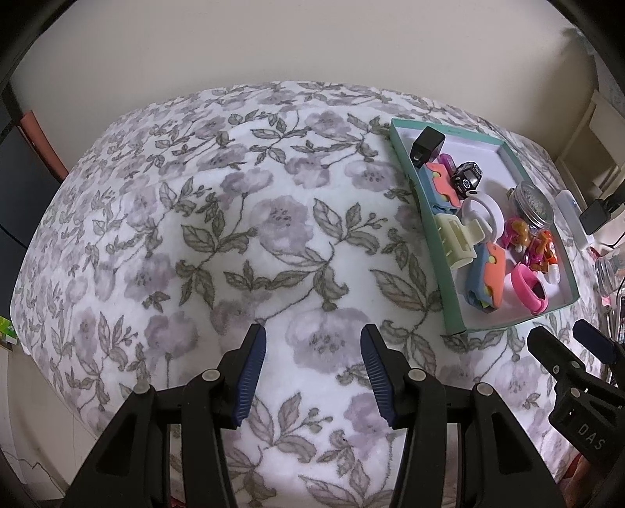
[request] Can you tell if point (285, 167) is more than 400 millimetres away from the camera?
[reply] No
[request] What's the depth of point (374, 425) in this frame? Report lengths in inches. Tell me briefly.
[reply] Seen from the camera, point (374, 425) lies at a depth of 6.3 inches.
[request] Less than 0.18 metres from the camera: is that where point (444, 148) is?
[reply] No
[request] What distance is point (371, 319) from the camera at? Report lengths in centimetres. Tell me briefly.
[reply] From the lens, point (371, 319) is about 20.0 centimetres away.
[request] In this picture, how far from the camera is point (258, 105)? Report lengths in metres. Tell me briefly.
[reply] In this image, the depth of point (258, 105) is roughly 0.361 metres.
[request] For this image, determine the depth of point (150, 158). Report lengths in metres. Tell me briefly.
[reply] The depth of point (150, 158) is 0.322 metres.
